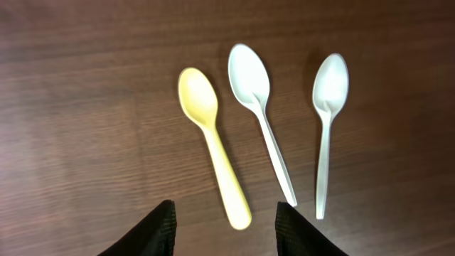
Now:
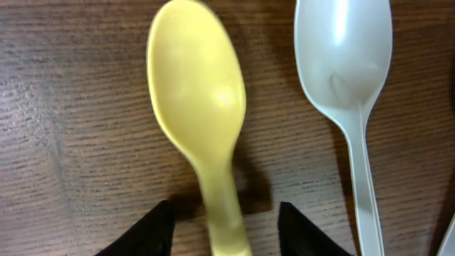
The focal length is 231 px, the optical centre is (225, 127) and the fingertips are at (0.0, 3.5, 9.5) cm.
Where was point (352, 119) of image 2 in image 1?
[257, 107]
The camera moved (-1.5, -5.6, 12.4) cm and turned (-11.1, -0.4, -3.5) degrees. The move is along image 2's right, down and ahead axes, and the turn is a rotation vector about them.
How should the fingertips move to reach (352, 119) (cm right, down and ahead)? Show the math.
In image 1: (257, 107)
Lens distortion: small
Corrected for the turn = (257, 107) rotated by (11.1, 0.4, 3.5) degrees = (262, 63)
Disparity in x = 262 - 352 = -90 px
Pixels from centre = 262 - 225 = 37 px
Depth = (focal length × move right - pixels from centre × move ahead) / disparity = (231 × (-1.5) - 37 × 12.4) / (-90) = (-346.5 - 458.8) / (-90) = -805.3 / (-90) = 8.9 cm
Right of the camera = (x - centre x) × depth / focal length = (352 - 225) × 8.9 / 231 = 4.9 cm
Down from the camera = (y - centre y) × depth / focal length = (119 - 127) × 8.9 / 231 = -0.3 cm
Offset = (right, down, depth) - fingertips = (4.9, -0.3, 8.9) - (0.0, 3.5, 9.5) = (4.9, -3.8, -0.6) cm
Between the fingers? no
